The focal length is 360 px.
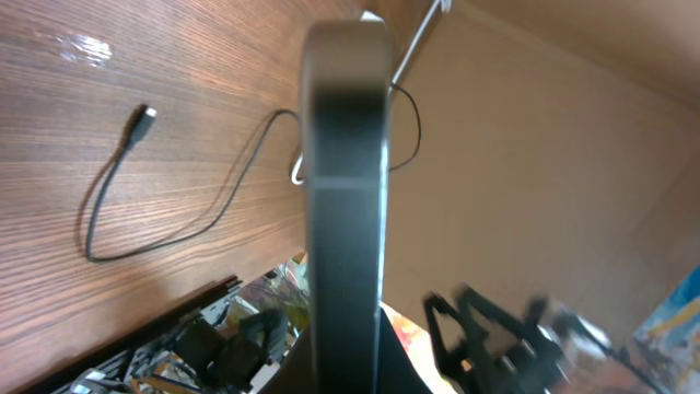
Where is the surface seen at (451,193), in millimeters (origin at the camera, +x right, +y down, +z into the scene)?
(252, -13, 890)

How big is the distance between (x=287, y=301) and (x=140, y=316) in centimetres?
212.0

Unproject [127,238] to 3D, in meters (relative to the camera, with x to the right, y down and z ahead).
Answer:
(-0.228, 0.040, 0.359)

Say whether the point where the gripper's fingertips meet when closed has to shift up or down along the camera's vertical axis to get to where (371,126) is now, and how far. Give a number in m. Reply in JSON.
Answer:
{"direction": "up", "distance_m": 0.043}

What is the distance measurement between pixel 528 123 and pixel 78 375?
36.34 inches

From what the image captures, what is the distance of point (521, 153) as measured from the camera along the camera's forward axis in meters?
0.84

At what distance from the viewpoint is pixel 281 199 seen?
2.159 ft

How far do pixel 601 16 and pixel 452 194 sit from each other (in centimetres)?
45.3

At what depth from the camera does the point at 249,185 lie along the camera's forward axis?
1.704 ft

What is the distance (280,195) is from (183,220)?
9.00 inches

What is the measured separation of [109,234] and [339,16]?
374 millimetres

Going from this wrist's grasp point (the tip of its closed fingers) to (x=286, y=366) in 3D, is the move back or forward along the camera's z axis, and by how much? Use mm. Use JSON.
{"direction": "back", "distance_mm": 33}

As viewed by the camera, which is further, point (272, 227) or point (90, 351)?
point (272, 227)

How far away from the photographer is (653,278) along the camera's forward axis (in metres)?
0.80

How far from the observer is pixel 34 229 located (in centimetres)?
26.6

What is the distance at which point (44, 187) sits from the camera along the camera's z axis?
25.4cm

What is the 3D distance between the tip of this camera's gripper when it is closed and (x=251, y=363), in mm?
479

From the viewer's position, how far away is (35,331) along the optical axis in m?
0.32

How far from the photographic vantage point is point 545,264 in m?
0.85

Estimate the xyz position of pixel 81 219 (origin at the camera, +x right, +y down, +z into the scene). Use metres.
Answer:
(-0.228, 0.018, 0.297)

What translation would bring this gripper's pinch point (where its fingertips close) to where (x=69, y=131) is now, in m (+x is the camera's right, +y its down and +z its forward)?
(-0.196, -0.080, 0.151)

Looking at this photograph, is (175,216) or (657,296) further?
(657,296)

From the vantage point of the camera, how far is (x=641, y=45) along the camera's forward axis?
64.2cm

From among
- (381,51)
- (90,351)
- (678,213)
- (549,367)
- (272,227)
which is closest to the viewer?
(381,51)

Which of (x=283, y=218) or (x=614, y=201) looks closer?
(x=283, y=218)

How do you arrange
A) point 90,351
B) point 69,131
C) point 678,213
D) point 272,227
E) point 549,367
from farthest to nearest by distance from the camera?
1. point 678,213
2. point 272,227
3. point 90,351
4. point 549,367
5. point 69,131

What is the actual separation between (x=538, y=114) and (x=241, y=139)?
2.294 ft
